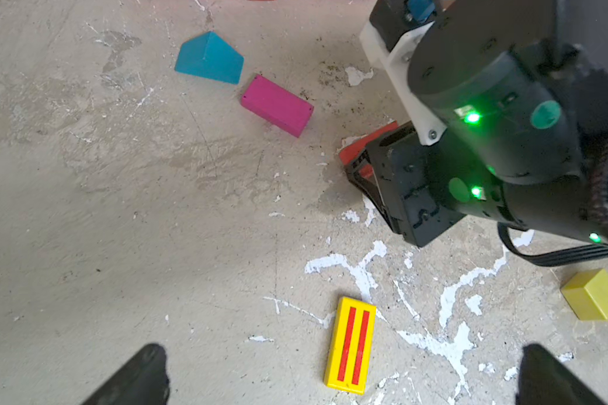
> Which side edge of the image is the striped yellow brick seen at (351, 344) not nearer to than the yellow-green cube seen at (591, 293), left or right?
Right.
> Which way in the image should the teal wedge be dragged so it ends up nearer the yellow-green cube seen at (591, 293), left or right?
Right.
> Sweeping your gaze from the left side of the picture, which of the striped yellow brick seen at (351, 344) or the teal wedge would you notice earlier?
The teal wedge.
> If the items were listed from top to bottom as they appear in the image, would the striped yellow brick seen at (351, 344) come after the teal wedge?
Yes.
